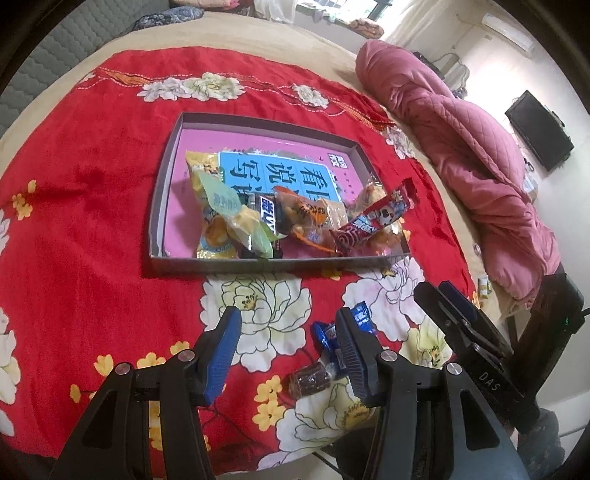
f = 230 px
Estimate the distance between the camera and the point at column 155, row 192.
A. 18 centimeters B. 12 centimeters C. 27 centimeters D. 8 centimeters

A

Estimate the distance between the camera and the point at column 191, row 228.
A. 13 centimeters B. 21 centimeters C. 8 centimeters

B

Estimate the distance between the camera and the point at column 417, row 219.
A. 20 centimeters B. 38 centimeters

B

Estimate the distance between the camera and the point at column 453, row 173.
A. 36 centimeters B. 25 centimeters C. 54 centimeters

C

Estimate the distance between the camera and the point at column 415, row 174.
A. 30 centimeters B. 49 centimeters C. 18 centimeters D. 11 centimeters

B

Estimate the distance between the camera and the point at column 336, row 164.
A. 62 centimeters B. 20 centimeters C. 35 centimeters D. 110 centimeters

C

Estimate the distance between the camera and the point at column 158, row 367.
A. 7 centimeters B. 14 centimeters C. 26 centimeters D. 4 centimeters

A

